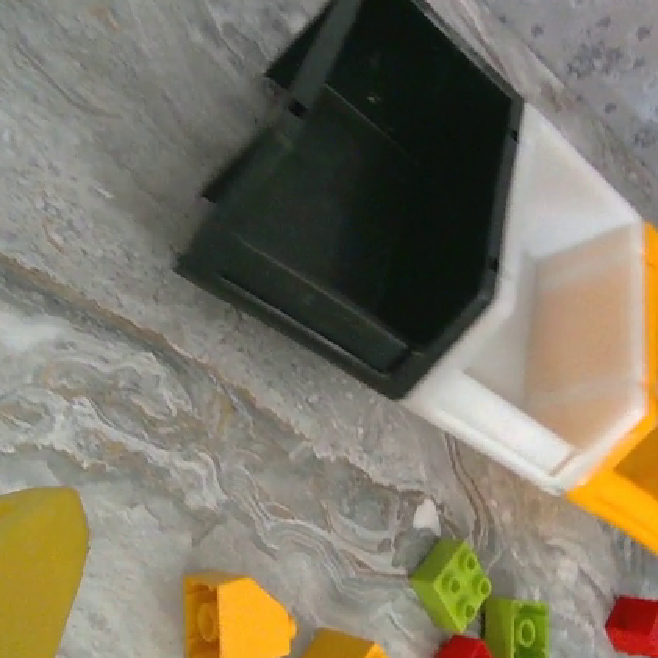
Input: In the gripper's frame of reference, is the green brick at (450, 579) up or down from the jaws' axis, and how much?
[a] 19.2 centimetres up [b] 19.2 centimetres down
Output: b
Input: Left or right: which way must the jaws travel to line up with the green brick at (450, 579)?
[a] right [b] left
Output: a
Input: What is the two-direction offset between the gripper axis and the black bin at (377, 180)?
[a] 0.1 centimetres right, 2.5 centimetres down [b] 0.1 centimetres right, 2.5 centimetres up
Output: a
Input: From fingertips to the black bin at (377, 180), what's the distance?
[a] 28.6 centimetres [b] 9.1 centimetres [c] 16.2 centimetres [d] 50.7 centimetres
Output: a
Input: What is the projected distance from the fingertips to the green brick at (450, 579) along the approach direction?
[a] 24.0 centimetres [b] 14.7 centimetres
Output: b
